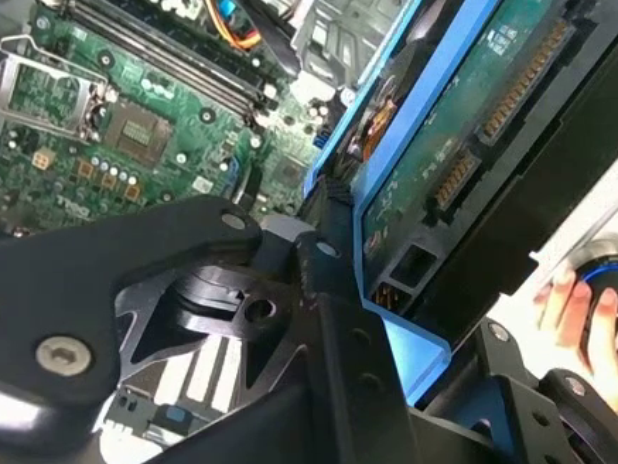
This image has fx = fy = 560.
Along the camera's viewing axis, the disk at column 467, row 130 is 4 inches out.
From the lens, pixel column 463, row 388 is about 4 inches away.
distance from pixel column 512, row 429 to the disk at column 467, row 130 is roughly 2 inches
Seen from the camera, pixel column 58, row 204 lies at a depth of 18 inches.
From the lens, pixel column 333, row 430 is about 3 inches away.
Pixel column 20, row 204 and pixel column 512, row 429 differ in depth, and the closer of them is pixel column 512, row 429.
